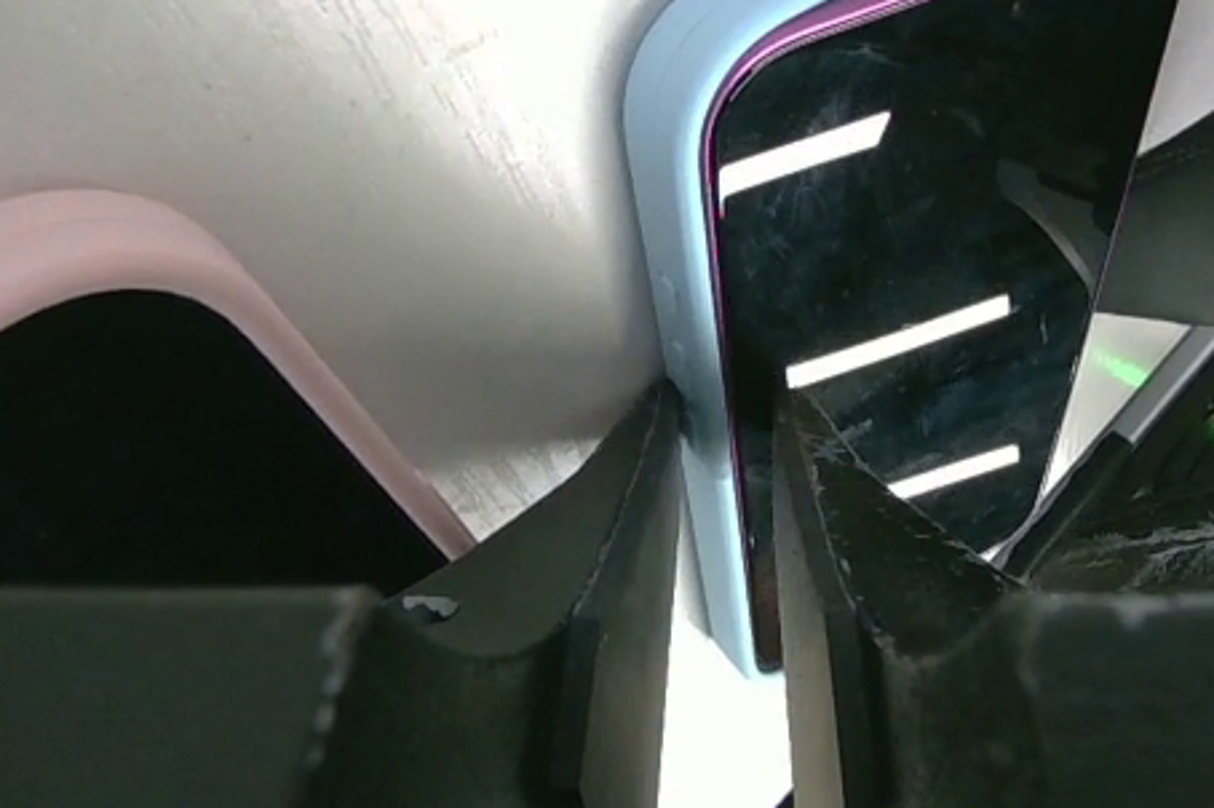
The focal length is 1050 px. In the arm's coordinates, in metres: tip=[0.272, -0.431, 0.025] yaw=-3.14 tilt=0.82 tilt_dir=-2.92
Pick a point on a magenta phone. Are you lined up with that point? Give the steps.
Magenta phone: at (923, 148)
Going straight down, the gripper lands at: (725, 407)
Offset right in the picture ≈ 0.022 m
Offset up in the picture ≈ 0.039 m
Picture right, in the arm's axes = (cos(yaw), sin(yaw)) = (cos(-3.14), sin(-3.14)) = (-1.000, -0.002)
Picture up, in the arm's axes = (-sin(yaw), cos(yaw)) = (0.002, -1.000)
Move = offset right × picture right + offset up × picture up = 0.022 × (-1.000, -0.002) + 0.039 × (0.002, -1.000) = (-0.022, -0.039) m
Target = tip + move = (0.272, -0.431) + (-0.022, -0.039) = (0.250, -0.470) m
Distance to move = √((-0.022)² + (-0.039)²) = 0.045 m
Lined up (within 0.02 m)? 0.045 ≥ 0.02, so no
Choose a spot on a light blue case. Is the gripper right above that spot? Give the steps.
Light blue case: at (704, 36)
Going straight down, the gripper lands at: (725, 407)
Offset right in the picture ≈ -0.003 m
Offset up in the picture ≈ 0.059 m
Picture right, in the arm's axes = (cos(yaw), sin(yaw)) = (cos(-3.14), sin(-3.14)) = (-1.000, -0.002)
Picture up, in the arm's axes = (-sin(yaw), cos(yaw)) = (0.002, -1.000)
Move = offset right × picture right + offset up × picture up = -0.003 × (-1.000, -0.002) + 0.059 × (0.002, -1.000) = (0.003, -0.059) m
Target = tip + move = (0.272, -0.431) + (0.003, -0.059) = (0.275, -0.490) m
Distance to move = √(0.003² + (-0.059)²) = 0.059 m
Lined up (within 0.02 m)? 0.059 ≥ 0.02, so no
